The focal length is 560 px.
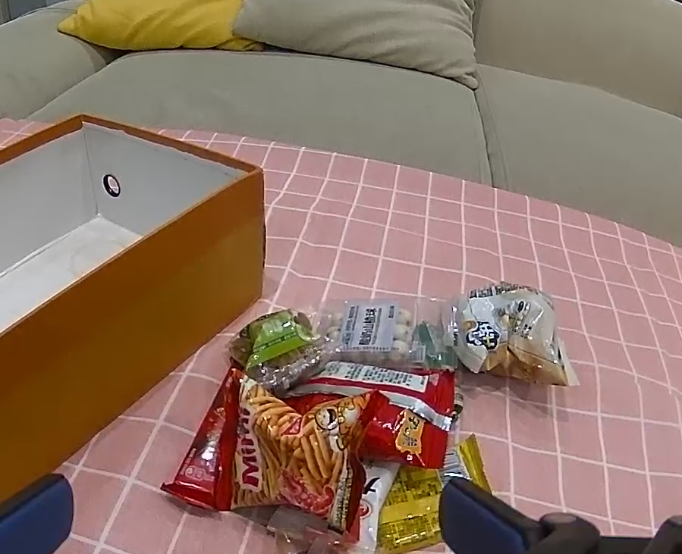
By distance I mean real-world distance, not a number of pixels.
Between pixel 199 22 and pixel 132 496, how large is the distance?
0.926m

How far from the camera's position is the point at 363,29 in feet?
3.141

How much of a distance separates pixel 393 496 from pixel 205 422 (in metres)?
0.125

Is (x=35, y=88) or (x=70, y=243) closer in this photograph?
(x=70, y=243)

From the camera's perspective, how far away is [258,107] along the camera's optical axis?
0.783 metres

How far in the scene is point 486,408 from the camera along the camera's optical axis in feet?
1.275

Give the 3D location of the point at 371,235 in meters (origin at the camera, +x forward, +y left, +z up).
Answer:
(0.546, -0.029, 0.040)

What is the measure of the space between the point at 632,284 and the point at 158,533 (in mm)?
501

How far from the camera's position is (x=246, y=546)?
0.290 m

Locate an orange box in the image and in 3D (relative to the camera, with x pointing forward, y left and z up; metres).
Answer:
(85, 352), at (0.299, 0.145, -0.041)

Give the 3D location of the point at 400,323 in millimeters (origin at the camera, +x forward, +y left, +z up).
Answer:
(410, -43, -33)

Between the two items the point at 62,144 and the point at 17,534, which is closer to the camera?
the point at 17,534

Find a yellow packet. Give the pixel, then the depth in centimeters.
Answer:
(410,503), 30.7 centimeters

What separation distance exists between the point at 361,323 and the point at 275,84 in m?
0.568

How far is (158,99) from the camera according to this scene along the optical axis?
80.7cm

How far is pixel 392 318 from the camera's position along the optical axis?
412 millimetres

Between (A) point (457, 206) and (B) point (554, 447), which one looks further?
(A) point (457, 206)

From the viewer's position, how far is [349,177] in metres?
0.635

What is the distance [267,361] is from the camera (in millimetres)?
345
